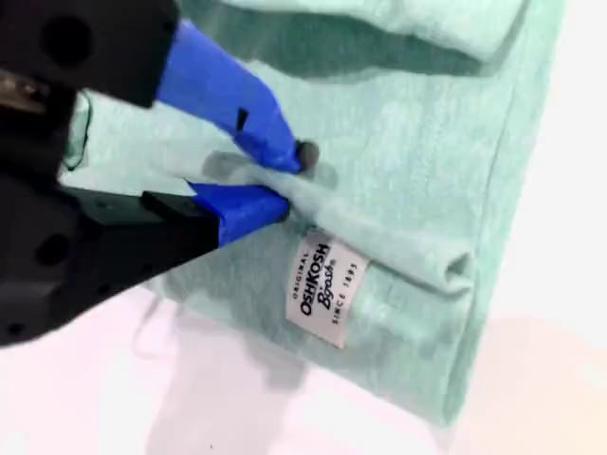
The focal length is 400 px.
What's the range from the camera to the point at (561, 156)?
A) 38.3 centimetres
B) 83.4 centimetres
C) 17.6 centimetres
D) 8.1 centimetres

D) 8.1 centimetres

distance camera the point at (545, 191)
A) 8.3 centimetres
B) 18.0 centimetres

A) 8.3 centimetres

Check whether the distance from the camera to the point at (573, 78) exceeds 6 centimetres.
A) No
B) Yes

B) Yes

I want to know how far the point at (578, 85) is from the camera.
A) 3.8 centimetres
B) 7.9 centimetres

B) 7.9 centimetres

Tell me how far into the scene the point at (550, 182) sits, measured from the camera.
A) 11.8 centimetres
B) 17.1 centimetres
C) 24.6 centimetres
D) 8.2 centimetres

D) 8.2 centimetres

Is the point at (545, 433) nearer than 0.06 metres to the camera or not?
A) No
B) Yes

A) No

